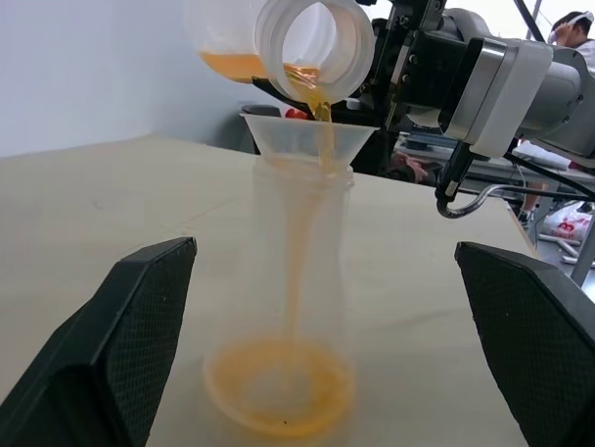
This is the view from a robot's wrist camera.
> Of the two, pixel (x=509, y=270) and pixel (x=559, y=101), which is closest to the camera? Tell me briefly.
It's pixel (x=509, y=270).
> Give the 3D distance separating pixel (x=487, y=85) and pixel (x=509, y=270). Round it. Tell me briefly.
That's roughly 5 in.
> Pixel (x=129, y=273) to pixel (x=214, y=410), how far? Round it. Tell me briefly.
I get 7 in.
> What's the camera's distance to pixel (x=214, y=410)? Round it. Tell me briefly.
About 8 in from the camera.
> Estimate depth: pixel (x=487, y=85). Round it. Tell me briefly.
That's 7 in.
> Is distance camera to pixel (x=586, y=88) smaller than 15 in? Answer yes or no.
yes
